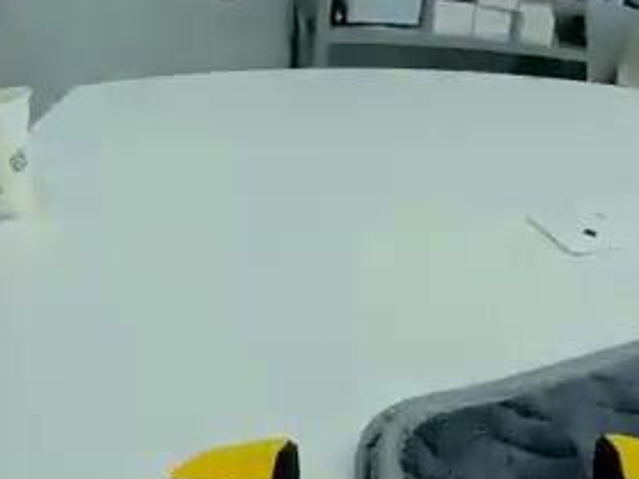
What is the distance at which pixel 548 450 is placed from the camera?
143 millimetres

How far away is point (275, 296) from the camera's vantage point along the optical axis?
24.6 centimetres

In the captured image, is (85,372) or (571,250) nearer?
(85,372)

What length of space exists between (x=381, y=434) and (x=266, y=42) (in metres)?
2.40

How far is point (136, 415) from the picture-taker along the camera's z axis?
0.579 feet

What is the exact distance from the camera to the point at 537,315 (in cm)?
22.7

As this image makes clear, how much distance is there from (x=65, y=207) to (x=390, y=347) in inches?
10.60

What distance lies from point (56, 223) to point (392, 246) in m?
0.24

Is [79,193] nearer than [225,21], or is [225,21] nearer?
[79,193]

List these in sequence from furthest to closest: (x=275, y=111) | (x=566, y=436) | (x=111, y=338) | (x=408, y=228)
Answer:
1. (x=275, y=111)
2. (x=408, y=228)
3. (x=111, y=338)
4. (x=566, y=436)

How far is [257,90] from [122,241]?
412 millimetres

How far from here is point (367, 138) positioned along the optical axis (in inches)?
18.50

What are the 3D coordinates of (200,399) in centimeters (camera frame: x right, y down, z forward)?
(-5.0, 6.3, 18.6)

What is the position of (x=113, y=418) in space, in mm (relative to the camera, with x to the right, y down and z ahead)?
(-87, 70, 175)

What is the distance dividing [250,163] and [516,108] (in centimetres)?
41.6

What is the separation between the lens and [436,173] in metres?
0.40

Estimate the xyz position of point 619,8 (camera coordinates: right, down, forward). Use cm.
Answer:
(100.5, -83.1, 132.1)

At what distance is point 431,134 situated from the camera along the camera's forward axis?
49.0 centimetres

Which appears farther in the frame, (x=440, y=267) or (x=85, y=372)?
(x=440, y=267)

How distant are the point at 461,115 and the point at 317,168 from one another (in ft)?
0.83

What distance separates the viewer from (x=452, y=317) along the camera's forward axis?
0.23 meters

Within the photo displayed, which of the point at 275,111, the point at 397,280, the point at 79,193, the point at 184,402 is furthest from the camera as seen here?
the point at 275,111

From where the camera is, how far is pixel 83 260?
0.899 feet
